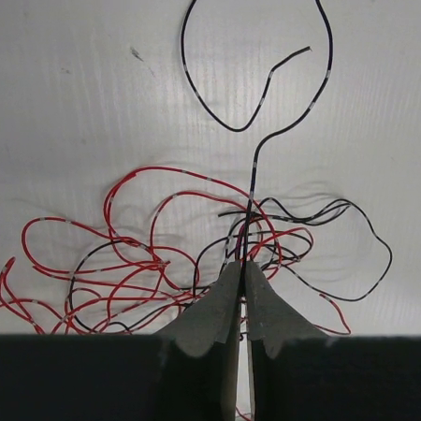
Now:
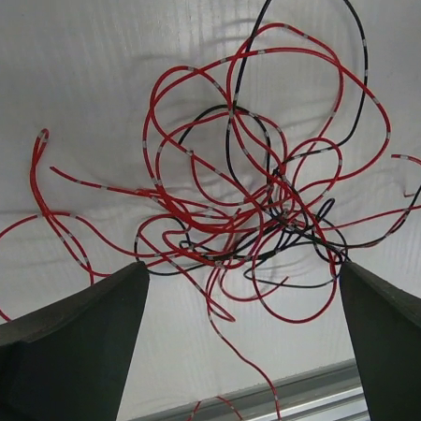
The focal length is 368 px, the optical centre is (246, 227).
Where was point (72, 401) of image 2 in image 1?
on the gripper
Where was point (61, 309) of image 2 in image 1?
on the gripper
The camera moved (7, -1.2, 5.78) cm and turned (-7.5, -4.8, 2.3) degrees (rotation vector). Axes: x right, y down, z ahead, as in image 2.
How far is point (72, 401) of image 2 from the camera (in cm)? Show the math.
Same point in image 1: it moves with the camera, so can't triangulate
Depth by eye: about 8.6 cm
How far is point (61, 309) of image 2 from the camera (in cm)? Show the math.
Same point in image 1: it moves with the camera, so can't triangulate
Depth by eye: about 9.4 cm
